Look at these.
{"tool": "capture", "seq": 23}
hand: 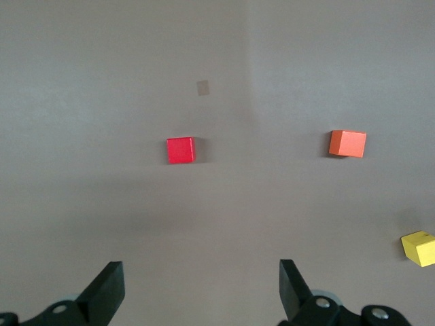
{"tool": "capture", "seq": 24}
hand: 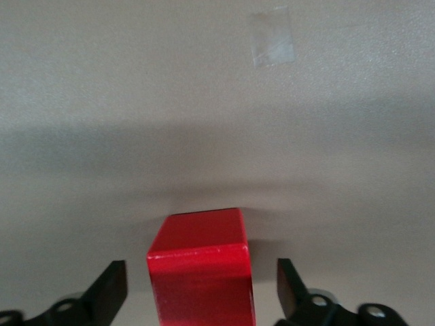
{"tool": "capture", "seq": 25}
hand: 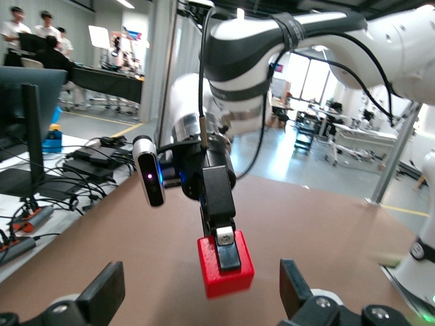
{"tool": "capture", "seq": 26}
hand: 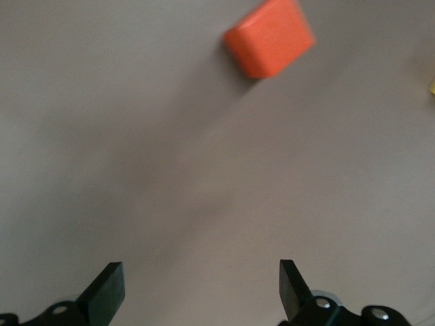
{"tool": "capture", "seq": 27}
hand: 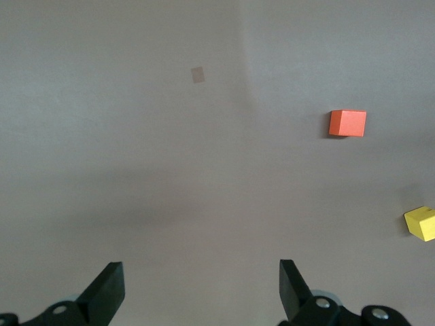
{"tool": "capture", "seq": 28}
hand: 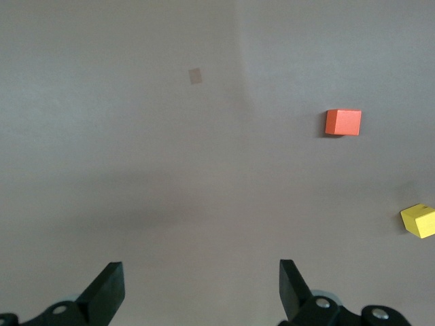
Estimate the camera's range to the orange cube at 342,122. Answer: 510 mm
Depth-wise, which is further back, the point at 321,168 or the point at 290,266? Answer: The point at 321,168
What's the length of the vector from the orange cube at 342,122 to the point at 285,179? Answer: 163 mm
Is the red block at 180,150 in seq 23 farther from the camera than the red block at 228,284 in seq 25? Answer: Yes
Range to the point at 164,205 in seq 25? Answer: 955 mm
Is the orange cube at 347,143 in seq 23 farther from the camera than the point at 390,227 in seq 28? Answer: No
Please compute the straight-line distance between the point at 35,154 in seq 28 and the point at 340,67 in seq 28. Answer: 673 mm
